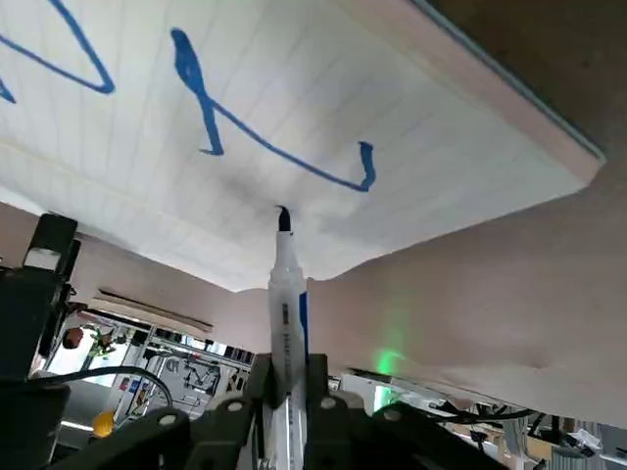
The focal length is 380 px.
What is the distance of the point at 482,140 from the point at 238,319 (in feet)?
1.634

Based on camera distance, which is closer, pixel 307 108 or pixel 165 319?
pixel 307 108

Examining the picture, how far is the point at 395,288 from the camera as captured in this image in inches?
8.43

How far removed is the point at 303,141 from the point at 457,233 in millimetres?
69

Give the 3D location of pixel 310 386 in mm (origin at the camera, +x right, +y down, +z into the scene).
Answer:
(-1, 48, 121)

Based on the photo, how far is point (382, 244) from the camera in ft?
0.479

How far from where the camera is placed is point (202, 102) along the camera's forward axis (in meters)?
0.096

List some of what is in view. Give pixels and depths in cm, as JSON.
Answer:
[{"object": "marker", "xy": [286, 293], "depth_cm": 13.2}]

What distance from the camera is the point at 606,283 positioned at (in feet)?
0.455

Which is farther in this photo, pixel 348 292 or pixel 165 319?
pixel 165 319

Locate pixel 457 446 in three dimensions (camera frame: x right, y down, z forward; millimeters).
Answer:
(33, 49, 88)

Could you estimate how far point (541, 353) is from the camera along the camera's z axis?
26.4 cm

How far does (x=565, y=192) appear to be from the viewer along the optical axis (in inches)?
3.66

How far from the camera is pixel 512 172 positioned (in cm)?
9.1

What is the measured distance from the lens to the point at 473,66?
0.227ft

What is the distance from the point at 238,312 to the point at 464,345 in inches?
11.10

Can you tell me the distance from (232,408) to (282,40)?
0.094 metres
